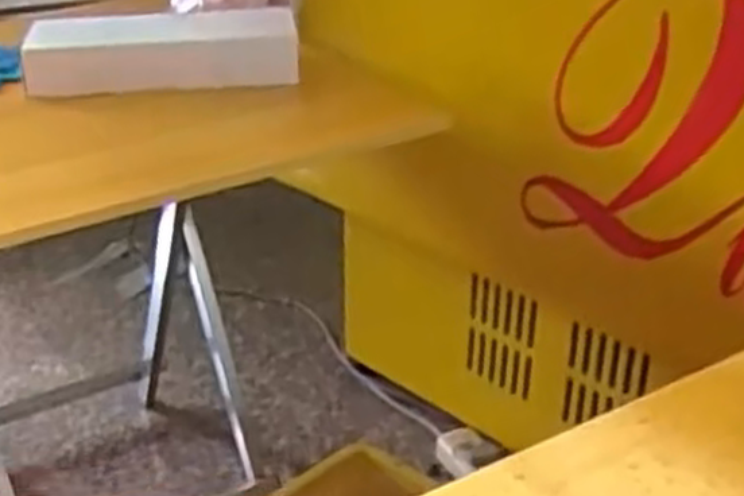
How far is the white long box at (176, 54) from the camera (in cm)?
112.5
